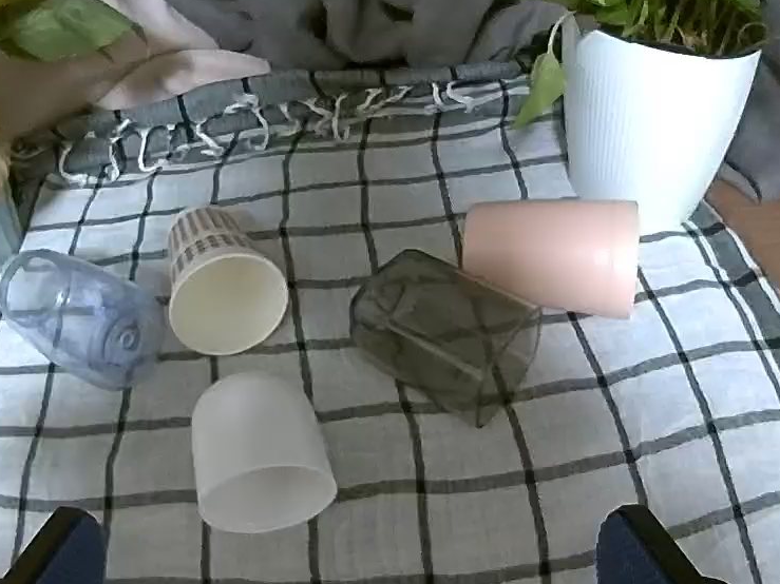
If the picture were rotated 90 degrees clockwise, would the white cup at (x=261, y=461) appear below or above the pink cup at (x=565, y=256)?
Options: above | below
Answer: above
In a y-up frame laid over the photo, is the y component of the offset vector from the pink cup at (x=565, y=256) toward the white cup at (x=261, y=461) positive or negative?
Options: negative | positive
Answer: negative
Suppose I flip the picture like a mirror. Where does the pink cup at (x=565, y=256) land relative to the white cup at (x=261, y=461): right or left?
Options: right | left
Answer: left
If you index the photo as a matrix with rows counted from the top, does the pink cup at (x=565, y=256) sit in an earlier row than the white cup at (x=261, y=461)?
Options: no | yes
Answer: yes
